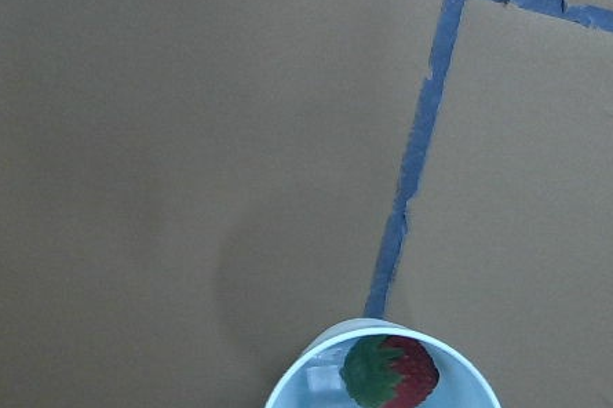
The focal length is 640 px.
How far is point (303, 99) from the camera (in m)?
0.282
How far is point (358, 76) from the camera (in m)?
0.283
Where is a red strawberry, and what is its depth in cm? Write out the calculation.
Position in the image: (390, 374)
Endpoints: (348, 357), (431, 390)
Size in pixels = √((431 − 348)² + (390 − 357)²) = 89 px
Actual size ≈ 3.5 cm
Depth = focal length × actual size / size in pixels = 640 × 3.5 / 89 = 25.2 cm
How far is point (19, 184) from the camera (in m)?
0.276
